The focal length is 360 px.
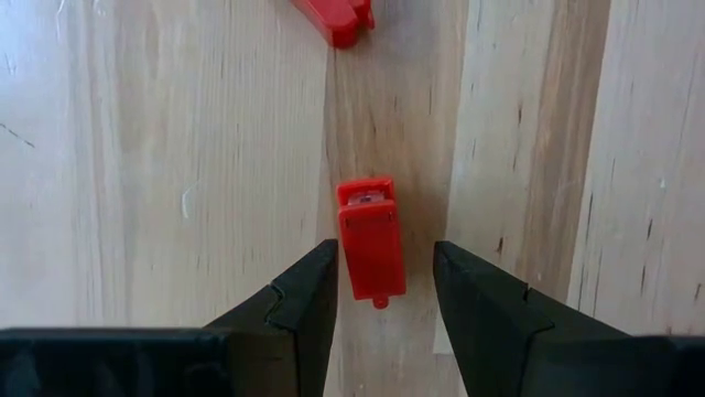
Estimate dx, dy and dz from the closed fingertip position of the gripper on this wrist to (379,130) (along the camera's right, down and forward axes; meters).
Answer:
(-0.002, -0.042, 0.007)

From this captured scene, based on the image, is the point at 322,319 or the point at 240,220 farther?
the point at 240,220

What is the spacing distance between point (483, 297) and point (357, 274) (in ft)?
0.135

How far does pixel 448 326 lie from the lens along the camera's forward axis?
93 millimetres

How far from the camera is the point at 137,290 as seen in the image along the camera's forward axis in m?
0.125

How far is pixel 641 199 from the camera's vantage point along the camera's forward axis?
0.117m

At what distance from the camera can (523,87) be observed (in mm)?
114

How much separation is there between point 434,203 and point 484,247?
23mm

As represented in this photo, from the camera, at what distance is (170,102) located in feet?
0.387

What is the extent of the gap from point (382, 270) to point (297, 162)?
0.045 metres

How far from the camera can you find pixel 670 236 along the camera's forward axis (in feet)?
0.386

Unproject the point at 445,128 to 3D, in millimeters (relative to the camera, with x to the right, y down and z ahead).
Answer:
(30, -24, 116)

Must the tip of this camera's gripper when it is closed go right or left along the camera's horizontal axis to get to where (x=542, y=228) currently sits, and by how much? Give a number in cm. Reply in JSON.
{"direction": "right", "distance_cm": 5.3}

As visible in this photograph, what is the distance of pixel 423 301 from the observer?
0.403 feet

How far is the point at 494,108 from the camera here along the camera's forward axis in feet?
0.377

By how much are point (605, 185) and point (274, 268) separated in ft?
0.374

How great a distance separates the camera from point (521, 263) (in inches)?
4.73

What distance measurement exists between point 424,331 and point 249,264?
2.56 inches

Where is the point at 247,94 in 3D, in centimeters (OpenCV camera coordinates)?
(-3.5, -3.5, 11.7)

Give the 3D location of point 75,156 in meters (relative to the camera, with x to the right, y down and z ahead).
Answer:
(-0.096, -0.016, 0.121)

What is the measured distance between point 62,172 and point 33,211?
0.018m

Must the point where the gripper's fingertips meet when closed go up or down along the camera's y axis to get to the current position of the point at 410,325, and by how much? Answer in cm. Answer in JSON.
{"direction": "down", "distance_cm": 2.4}

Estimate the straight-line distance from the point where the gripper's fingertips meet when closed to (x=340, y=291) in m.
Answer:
0.024
